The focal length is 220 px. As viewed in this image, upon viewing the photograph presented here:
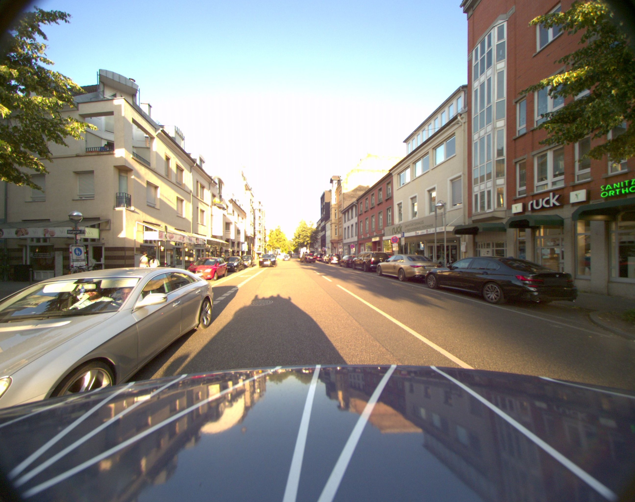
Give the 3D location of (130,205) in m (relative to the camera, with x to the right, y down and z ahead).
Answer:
(-11.26, -2.85, 13.36)

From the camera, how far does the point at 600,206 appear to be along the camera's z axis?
7604 millimetres

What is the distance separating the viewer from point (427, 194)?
17.3 meters

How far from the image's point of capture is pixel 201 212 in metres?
24.7

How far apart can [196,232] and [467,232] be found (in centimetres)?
2314

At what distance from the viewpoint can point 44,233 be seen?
11.8 meters

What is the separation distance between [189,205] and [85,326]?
21.5m

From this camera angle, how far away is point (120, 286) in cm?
314

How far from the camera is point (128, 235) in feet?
42.9

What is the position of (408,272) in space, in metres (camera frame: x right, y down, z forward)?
(4.60, 1.00, 11.51)

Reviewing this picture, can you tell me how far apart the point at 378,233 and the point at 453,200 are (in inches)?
472

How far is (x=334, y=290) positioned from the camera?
31.4ft

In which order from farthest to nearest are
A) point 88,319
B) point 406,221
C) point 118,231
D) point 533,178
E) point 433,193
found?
point 406,221
point 433,193
point 118,231
point 533,178
point 88,319

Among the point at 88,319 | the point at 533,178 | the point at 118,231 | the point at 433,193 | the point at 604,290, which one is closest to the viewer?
the point at 88,319

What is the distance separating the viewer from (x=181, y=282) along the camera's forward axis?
13.9 feet

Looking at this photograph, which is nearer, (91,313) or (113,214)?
(91,313)

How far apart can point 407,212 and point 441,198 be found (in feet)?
14.5

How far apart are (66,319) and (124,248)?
475 inches

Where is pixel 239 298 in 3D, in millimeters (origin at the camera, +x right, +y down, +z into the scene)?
(-3017, 1711, 8534)

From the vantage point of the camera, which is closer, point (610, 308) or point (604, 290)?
point (610, 308)

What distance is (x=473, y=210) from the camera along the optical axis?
1262 cm

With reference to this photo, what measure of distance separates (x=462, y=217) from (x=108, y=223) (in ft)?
68.4
